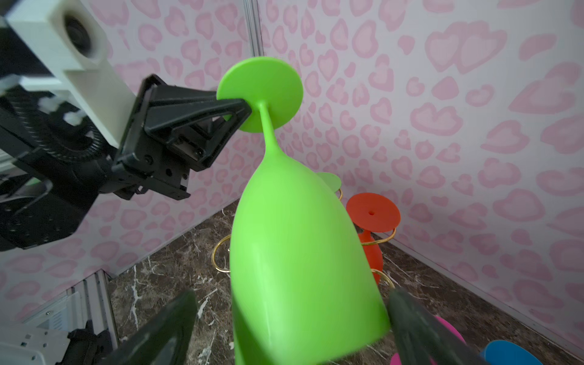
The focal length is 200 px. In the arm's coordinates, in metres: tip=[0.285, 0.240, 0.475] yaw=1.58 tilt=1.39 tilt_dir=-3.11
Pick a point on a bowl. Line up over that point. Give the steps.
Bowl: at (300, 252)
Spot straight below the gripper: (288, 300)
Gap right in the picture: about 0.007 m
Gap up in the picture: about 0.008 m
Picture right, in the arm's axes = (cos(yaw), sin(yaw)) = (cos(1.58), sin(1.58)) = (-0.009, 1.000)
Picture up, in the arm's axes = (-sin(yaw), cos(yaw)) = (-1.000, -0.009)
Move = gap right * picture right + gap up * picture up = 0.007 * (-0.009, 1.000) + 0.008 * (-1.000, -0.009) = (-0.008, 0.007) m
New position = tip + move = (0.285, 0.240) + (-0.008, 0.007) = (0.277, 0.247) m
Length of the move = sqrt((-0.008)^2 + 0.007^2) = 0.011 m
Lined up to begin with (within 0.02 m)? 0.011 < 0.02, so yes
